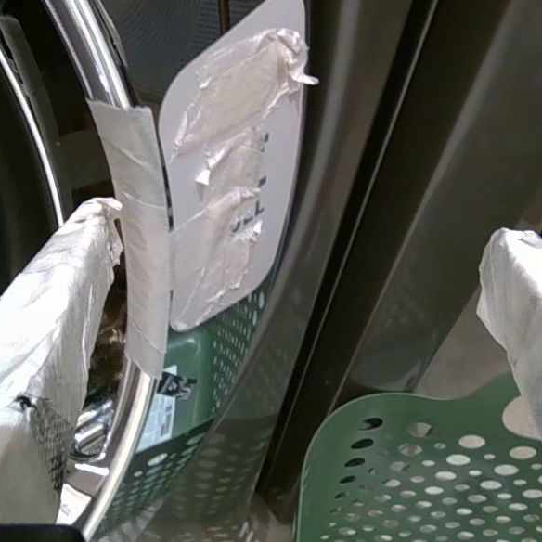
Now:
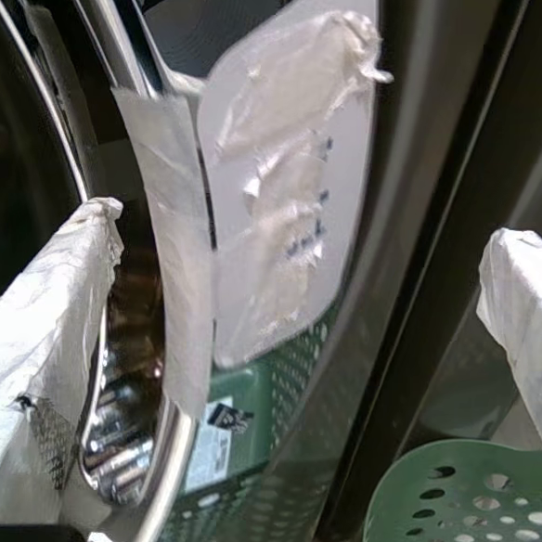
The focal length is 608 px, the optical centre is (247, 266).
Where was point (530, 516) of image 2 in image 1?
[448, 458]
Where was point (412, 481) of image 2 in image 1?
[344, 433]
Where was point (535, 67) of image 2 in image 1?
[447, 52]
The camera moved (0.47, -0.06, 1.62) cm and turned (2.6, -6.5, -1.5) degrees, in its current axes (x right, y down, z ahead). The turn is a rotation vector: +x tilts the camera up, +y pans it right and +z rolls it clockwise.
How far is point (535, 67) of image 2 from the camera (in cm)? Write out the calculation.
Match in image 1: (447, 52)
Lens distortion: small
Without the rotation = (447, 52) rotated by (-2.6, 6.5, 1.5) degrees = (529, 80)
Shift in y = 80 - 67 = 13 px
Pixels from centre = 80 - 266 = -186 px
Depth = (focal length * move down - pixels from centre * move ahead) / shift = (608 * (-0.06) - (-186) * 1.62) / 13 = (-36.48 - (-301.32)) / 13 = 264.84 / 13 = 20.4 cm
